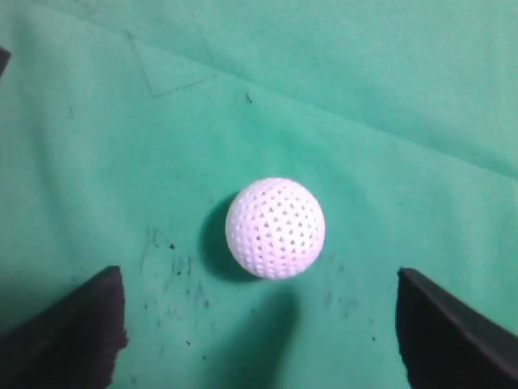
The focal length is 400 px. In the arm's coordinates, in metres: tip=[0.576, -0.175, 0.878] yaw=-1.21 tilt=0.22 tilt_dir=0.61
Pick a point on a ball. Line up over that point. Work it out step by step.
Ball: at (276, 223)
Where the gripper would land: (259, 235)
Error right in the image ≈ 0.006 m
Error up in the image ≈ 0.005 m
Image right, in the arm's axes = (cos(yaw), sin(yaw)) = (cos(-1.21), sin(-1.21)) = (0.353, -0.936)
Image up, in the arm's axes = (-sin(yaw), cos(yaw)) = (0.936, 0.353)
Move = error right × image right + error up × image up = 0.006 × (0.353, -0.936) + 0.005 × (0.936, 0.353) = (0.007, -0.004) m
Target = tip + move = (0.576, -0.175) + (0.007, -0.004) = (0.583, -0.179) m
Length of the move = √(0.007² + (-0.004)²) = 0.008 m
Lined up already (within 0.02 m)? 0.008 < 0.02, so yes
